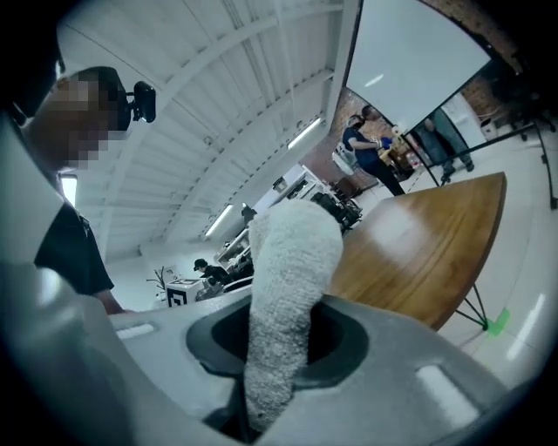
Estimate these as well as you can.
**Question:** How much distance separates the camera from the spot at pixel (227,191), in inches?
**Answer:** 136.2 inches

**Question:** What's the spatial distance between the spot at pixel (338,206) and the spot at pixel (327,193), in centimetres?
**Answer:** 42.6 centimetres

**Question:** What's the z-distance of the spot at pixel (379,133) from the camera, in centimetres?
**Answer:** 225.3 centimetres

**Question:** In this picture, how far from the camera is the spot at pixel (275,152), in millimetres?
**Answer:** 3604 millimetres

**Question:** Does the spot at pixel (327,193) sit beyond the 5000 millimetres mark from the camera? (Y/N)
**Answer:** N

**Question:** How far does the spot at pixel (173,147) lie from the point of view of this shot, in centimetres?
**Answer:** 142.3 centimetres

